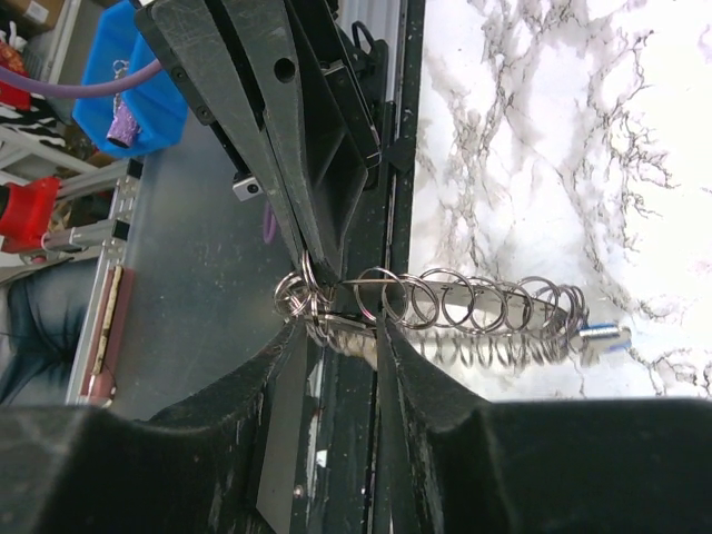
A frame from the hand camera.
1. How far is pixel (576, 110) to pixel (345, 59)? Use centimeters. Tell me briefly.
Estimated: 28.7 centimetres.
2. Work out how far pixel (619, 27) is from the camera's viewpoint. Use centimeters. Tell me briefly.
About 39.0 centimetres from the camera.
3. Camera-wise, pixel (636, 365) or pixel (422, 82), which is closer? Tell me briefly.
Closer: pixel (636, 365)
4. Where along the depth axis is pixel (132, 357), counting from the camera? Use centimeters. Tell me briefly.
Close to 65.4 centimetres.
